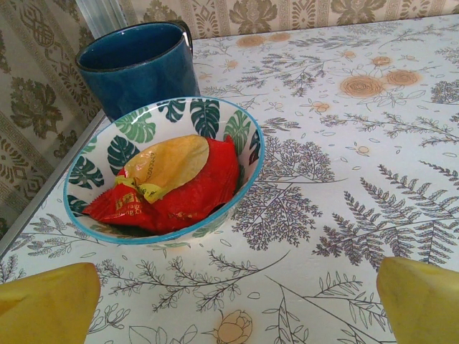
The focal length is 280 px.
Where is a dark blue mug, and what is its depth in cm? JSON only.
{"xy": [138, 66], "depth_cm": 19.1}
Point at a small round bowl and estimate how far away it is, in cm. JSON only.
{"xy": [209, 117], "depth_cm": 20.6}
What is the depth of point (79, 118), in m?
0.39
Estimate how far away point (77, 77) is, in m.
0.38
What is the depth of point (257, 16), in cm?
40.1
